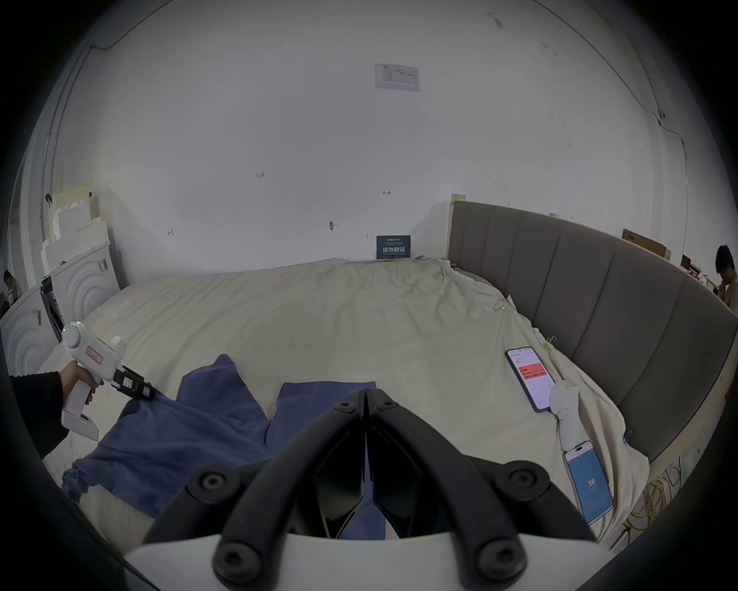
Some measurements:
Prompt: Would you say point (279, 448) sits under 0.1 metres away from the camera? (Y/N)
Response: N

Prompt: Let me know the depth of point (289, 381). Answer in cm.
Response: roughly 37.8 centimetres

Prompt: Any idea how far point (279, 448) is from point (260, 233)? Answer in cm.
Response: roughly 100.0 centimetres

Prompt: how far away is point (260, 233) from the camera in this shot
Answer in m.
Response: roughly 0.984 metres

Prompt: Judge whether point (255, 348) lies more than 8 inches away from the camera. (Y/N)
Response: Y

